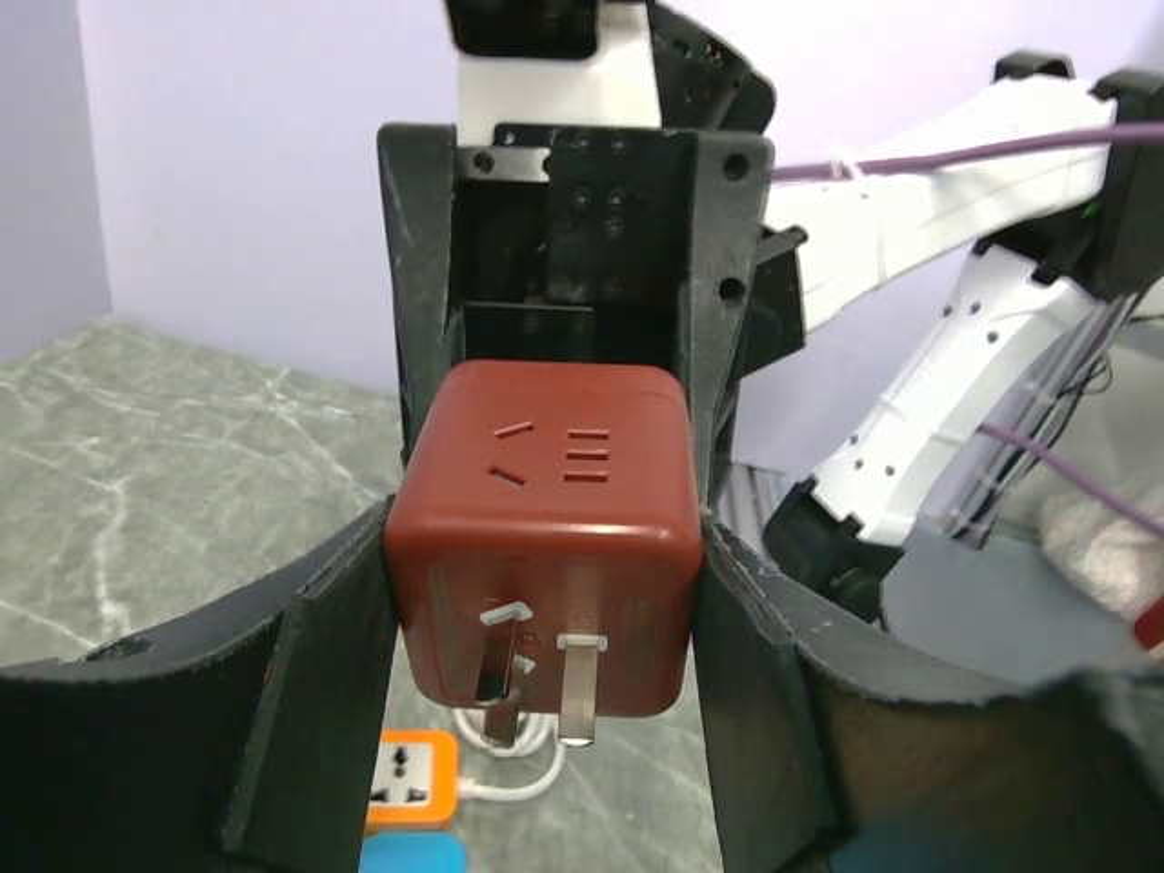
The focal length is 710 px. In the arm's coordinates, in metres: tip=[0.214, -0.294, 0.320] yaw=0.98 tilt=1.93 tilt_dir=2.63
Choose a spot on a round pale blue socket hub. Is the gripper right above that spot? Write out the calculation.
Round pale blue socket hub: pixel (393, 846)
Spot straight below the gripper: (551, 525)
Gap right in the image ≈ -0.037 m
Gap up in the image ≈ 0.093 m (as if seen from straight overhead; perspective puts the point's pixel below the landing spot)
Image right, in the arm's axes = (cos(yaw), sin(yaw)) = (cos(0.98), sin(0.98)) = (0.557, 0.830)
Image up, in the arm's axes = (-sin(yaw), cos(yaw)) = (-0.830, 0.557)
Move = gap right × image right + gap up × image up = -0.037 × (0.557, 0.830) + 0.093 × (-0.830, 0.557) = (-0.098, 0.021) m
Goal = tip + move = (0.214, -0.294) + (-0.098, 0.021) = (0.116, -0.273) m
Length of the move = √((-0.098)² + 0.021²) = 0.100 m
Lined up (within 0.02 m)? 0.100 ≥ 0.02, so no
